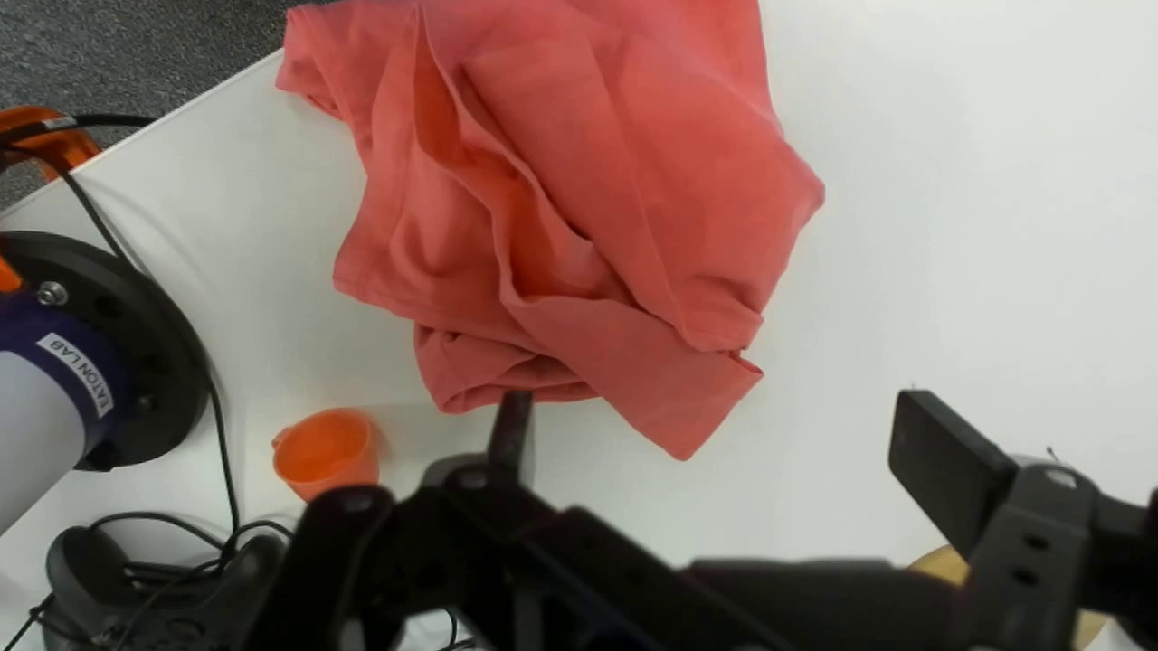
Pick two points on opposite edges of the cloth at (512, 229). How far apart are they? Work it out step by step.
True size ≈ 19.1 cm
Opposite edges: (351, 229), (799, 229)
Size in the image = 799 - 351 = 448 px
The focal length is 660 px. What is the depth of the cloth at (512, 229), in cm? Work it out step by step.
Distance = focal length * true size / size in the image = 660 * 19.1 / 448 = 28.1 cm
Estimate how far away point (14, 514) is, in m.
0.339
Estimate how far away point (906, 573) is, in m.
0.095
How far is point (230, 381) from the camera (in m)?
0.425
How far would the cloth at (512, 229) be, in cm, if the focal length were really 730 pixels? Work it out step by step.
Distance = focal length * true size / size in the image = 730 * 19.1 / 448 = 31.1 cm
